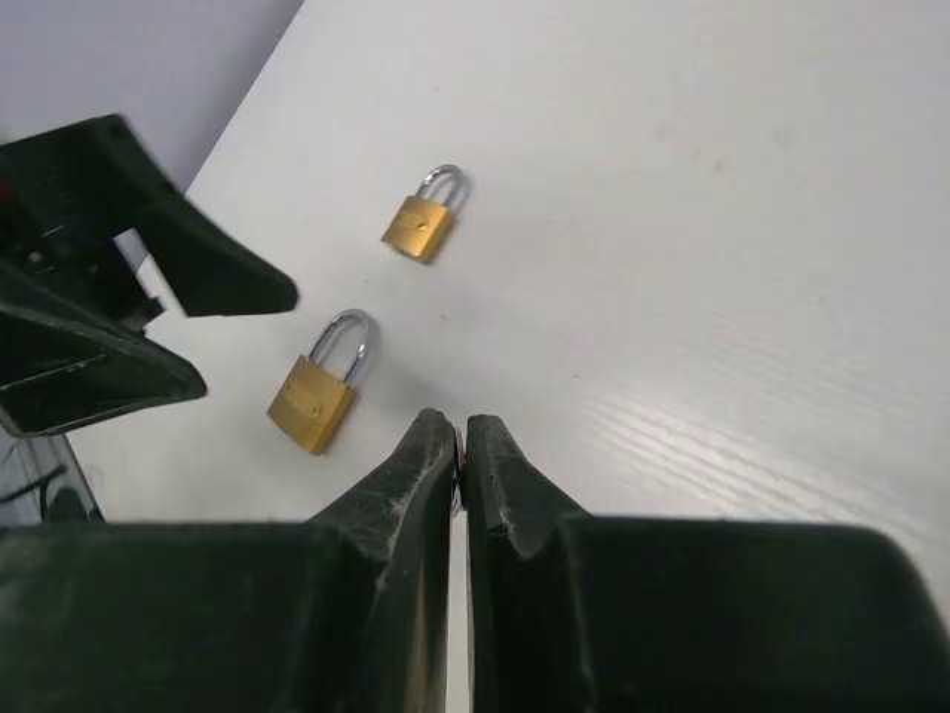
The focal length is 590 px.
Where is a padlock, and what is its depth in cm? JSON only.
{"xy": [312, 401], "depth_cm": 39.5}
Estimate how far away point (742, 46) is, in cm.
32.2
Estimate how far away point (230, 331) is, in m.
0.519
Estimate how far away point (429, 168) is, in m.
0.445
